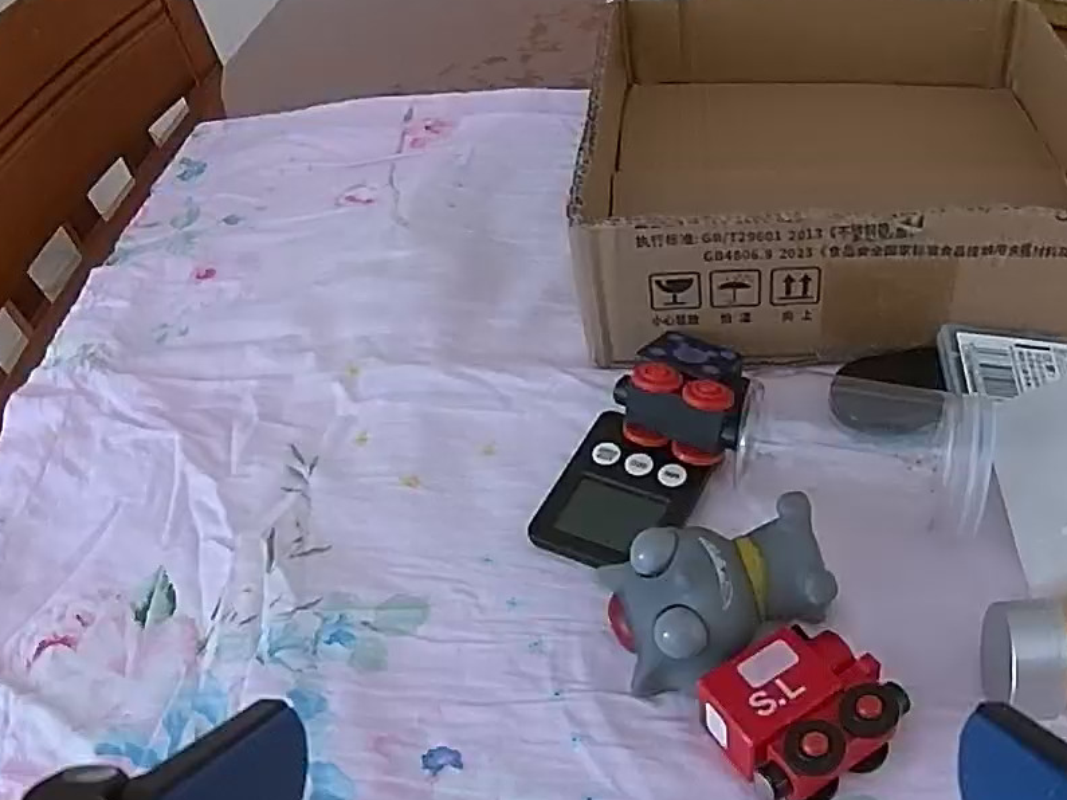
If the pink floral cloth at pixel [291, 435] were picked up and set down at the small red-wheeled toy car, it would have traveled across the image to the right.
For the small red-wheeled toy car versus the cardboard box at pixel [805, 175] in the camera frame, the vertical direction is down.
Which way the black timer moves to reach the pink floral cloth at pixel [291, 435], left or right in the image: left.
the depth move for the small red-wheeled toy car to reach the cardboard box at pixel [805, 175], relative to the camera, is farther
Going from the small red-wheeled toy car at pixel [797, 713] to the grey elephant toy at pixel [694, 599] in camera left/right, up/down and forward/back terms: 0.03m left, 0.03m up and 0.02m forward.
